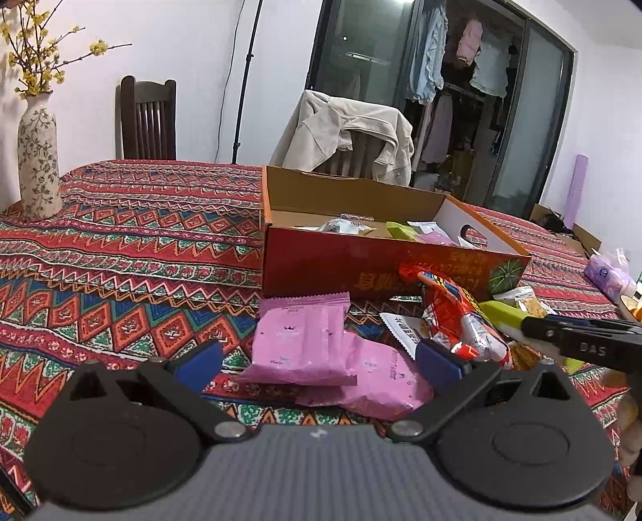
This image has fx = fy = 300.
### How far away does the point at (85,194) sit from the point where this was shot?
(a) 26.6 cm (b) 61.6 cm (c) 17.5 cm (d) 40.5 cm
(d)

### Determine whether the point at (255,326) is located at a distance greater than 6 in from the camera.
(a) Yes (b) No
(a)

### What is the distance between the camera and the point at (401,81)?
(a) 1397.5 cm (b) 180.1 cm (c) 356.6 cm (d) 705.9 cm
(b)

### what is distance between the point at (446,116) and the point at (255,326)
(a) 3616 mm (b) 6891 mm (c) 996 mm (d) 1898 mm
(a)

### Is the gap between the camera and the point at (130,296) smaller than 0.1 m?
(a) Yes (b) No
(b)

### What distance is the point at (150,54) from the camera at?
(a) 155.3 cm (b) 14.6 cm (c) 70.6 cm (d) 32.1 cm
(c)

